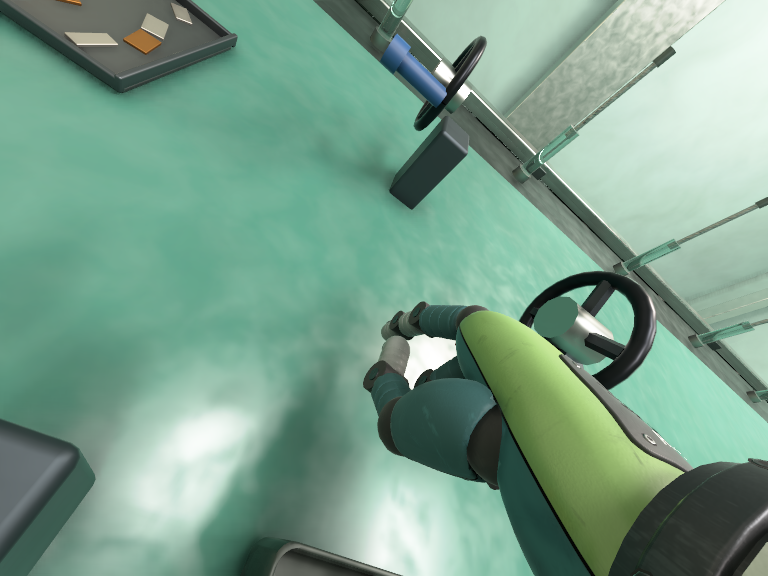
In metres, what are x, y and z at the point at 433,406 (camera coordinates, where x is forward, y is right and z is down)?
(0.100, 0.015, 0.037)

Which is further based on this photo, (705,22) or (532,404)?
(705,22)

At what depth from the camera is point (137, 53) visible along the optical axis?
0.981 ft

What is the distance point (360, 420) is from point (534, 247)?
1.857ft

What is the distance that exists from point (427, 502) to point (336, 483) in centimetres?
8.4

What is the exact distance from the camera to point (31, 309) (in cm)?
17.7

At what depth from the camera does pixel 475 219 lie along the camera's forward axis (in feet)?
1.868

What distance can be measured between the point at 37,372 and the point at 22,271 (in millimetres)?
61

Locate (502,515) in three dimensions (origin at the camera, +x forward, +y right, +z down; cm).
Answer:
(29.7, 11.0, 21.1)

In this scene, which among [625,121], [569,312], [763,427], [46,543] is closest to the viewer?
[46,543]

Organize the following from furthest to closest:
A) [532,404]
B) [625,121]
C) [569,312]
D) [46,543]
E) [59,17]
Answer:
[625,121]
[59,17]
[569,312]
[46,543]
[532,404]

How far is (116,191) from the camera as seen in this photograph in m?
0.234

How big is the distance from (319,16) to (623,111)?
100.45 inches

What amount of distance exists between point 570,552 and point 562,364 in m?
0.050

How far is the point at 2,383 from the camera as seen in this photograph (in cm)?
15.9

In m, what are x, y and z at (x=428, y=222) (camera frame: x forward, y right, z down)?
(0.470, 0.065, -0.096)

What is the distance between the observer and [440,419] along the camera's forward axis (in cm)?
9.6

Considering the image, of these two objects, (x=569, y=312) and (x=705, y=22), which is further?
(x=705, y=22)

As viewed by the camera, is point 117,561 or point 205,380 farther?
point 205,380

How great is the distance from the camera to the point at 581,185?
2668 mm

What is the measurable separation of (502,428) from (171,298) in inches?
8.91

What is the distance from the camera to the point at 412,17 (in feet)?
6.982

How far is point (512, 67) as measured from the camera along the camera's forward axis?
2.204m
